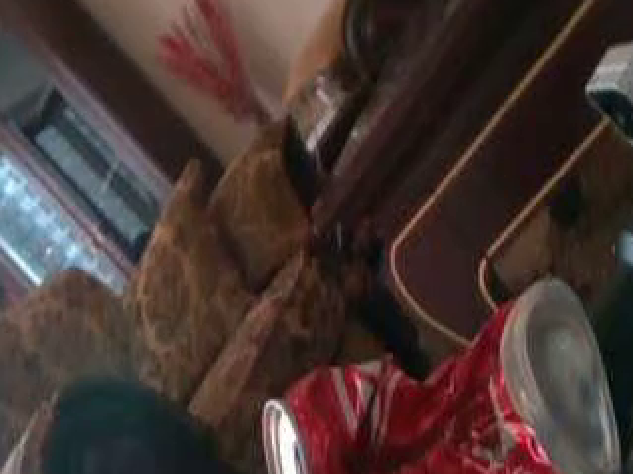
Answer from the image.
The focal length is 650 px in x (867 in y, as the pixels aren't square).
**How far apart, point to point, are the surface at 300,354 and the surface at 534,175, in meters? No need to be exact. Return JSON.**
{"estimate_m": 0.56}

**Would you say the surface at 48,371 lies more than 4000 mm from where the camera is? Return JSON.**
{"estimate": false}

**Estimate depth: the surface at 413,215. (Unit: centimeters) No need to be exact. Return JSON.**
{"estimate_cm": 86}

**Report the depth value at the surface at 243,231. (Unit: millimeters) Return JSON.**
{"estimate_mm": 1607}

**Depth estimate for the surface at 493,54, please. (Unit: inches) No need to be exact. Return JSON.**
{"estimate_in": 30}

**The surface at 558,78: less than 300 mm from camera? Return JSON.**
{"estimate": false}

